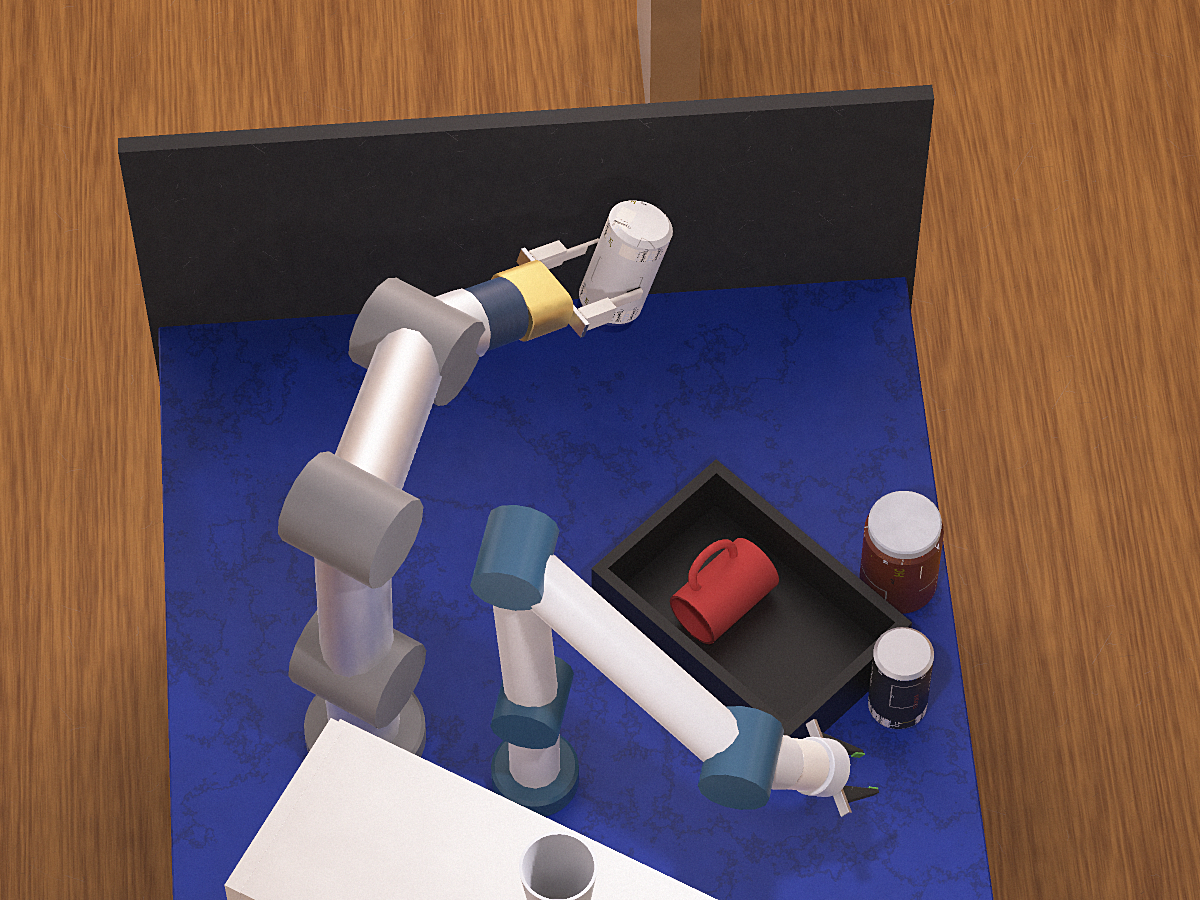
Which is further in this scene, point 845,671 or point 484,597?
point 845,671

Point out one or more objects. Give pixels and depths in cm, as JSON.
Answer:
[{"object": "mug", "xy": [723, 588], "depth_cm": 453.1}, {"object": "jar", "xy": [902, 550], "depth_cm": 448.0}]

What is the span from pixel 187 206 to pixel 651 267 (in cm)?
53.2

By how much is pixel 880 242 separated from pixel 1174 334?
97.8cm

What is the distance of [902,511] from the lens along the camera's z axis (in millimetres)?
4505

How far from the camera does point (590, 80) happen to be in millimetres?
5851

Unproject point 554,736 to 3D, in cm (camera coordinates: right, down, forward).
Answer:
(-4.8, 30.2, 430.0)

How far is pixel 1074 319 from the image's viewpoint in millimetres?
5635

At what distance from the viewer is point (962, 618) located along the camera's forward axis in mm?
5390

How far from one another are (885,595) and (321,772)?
89.1 cm

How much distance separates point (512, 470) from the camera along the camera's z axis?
15.400 feet

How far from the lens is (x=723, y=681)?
175.79 inches

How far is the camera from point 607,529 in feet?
15.264

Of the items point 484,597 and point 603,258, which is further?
point 603,258

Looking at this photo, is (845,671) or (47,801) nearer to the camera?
(845,671)

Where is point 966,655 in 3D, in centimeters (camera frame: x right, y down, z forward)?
(48.1, 27.0, 536.2)

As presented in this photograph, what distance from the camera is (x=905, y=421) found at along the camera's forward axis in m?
4.726

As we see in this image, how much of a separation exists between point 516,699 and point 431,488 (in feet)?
1.553
